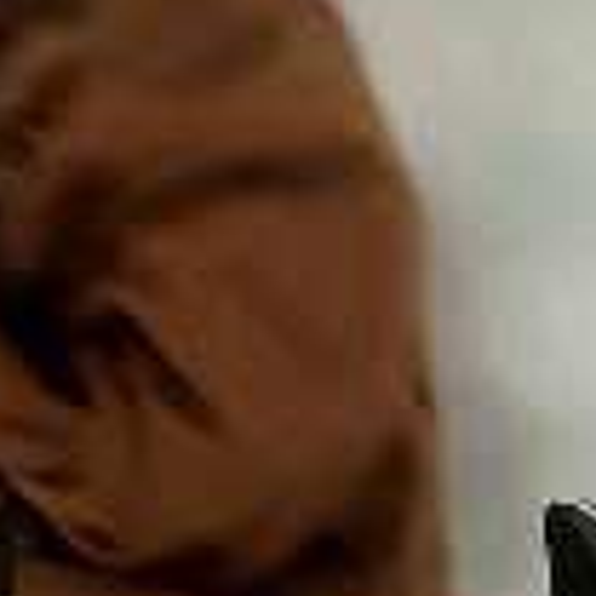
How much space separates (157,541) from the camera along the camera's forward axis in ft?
1.026

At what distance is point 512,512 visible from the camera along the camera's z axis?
37.7cm

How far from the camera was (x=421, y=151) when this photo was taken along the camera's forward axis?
0.407 m

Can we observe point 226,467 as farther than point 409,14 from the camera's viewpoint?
No

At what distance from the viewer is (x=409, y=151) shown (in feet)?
1.335

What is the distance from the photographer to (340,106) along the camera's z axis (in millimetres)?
336

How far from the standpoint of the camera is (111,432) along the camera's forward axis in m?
0.325

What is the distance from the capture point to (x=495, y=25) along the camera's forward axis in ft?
1.361

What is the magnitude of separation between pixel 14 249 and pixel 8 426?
0.052 m

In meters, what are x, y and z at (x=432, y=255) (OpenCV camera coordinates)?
(0.039, -0.012, 0.399)

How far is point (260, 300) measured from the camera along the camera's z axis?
1.057 ft

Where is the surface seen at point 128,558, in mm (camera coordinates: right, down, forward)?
(-39, 60, 313)

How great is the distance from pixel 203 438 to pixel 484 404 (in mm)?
103

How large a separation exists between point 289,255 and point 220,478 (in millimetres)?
55

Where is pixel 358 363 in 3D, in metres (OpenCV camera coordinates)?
(0.014, 0.015, 0.320)

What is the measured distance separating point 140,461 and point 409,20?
0.571 ft

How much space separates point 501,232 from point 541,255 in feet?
0.044

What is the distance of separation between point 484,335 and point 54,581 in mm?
143

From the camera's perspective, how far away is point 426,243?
0.399 meters
